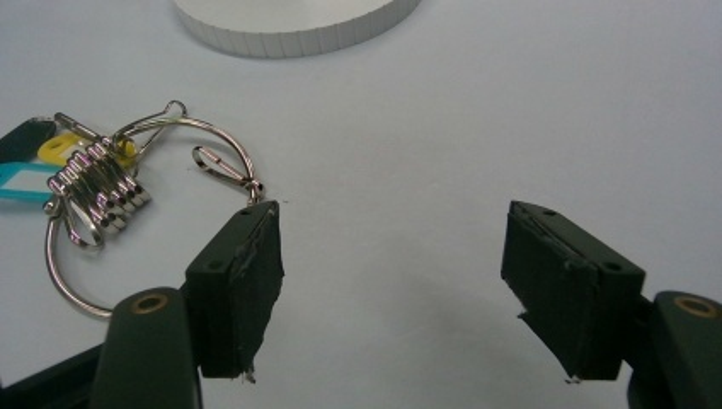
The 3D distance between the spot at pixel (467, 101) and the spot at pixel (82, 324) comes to 18.7 cm.
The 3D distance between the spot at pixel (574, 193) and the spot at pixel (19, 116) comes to 27.6 cm.
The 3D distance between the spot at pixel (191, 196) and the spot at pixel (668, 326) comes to 16.2 cm.
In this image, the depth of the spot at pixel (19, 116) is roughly 19.6 cm.
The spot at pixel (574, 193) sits 15.1 cm from the camera.
